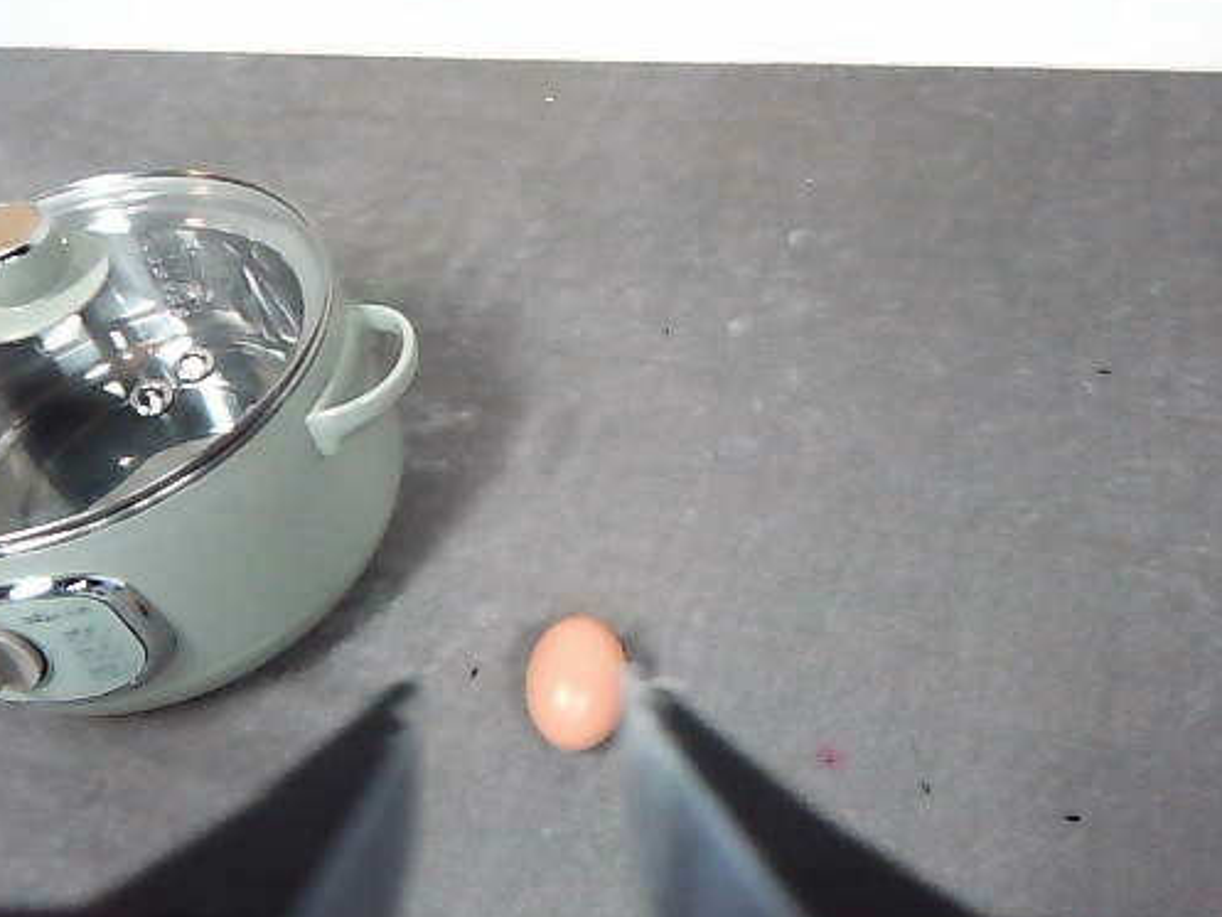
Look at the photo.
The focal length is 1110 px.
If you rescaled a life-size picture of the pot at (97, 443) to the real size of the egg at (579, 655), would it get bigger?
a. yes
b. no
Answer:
b
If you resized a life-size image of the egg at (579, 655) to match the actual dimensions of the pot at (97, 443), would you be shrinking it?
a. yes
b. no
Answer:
b
